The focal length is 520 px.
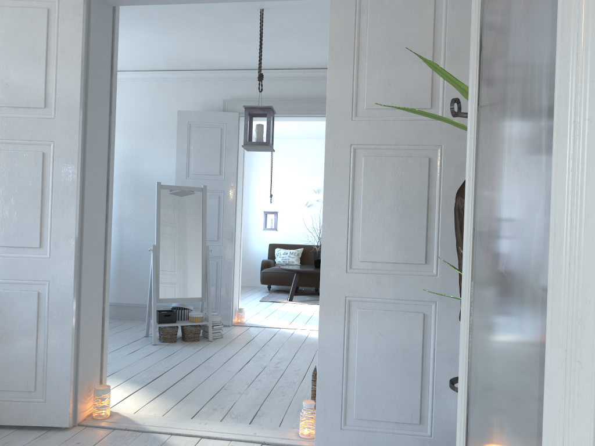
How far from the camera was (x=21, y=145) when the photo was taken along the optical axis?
265 centimetres

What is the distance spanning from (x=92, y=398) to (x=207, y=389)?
2.54ft

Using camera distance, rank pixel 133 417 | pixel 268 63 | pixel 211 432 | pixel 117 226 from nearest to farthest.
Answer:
pixel 211 432 → pixel 133 417 → pixel 268 63 → pixel 117 226

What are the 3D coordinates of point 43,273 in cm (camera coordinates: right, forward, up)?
(-130, 264, -21)

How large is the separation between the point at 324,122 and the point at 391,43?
19.2 feet

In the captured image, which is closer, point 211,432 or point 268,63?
point 211,432

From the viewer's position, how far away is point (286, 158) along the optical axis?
31.7 feet

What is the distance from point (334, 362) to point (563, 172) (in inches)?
83.7

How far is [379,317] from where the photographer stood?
240 centimetres

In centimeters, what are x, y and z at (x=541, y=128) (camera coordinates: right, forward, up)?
(126, 266, 54)

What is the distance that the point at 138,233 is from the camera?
19.3 feet

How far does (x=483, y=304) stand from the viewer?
2804mm

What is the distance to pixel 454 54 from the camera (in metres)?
2.36

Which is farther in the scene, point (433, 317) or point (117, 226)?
point (117, 226)

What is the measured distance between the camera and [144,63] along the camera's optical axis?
18.1 ft

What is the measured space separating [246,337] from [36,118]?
10.1ft

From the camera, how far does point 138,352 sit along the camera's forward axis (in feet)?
14.4

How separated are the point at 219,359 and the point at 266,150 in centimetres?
175

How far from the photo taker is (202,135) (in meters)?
5.62

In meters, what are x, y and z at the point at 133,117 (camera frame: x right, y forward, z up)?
(-1.88, 5.90, 1.32)

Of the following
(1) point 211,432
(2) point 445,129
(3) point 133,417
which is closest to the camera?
(2) point 445,129

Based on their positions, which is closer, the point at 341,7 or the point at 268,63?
the point at 341,7

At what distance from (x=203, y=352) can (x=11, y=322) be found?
1999 millimetres
